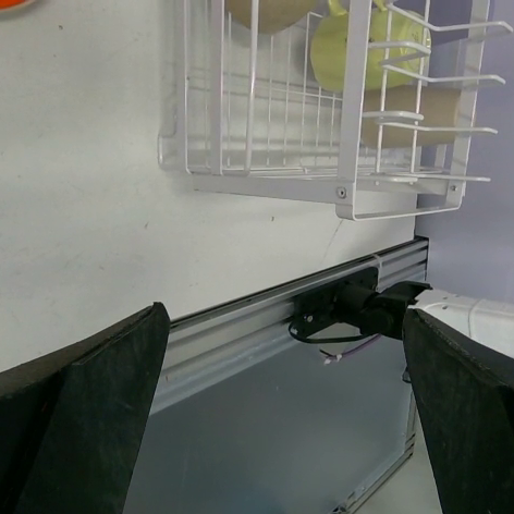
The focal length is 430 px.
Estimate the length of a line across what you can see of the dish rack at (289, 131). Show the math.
Actual span ≈ 28.6 cm
Opposite edges: (166, 109), (474, 109)
Span in the image = 474 - 166 = 308 px
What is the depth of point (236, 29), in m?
0.452
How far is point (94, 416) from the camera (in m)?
0.097
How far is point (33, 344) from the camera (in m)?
0.375
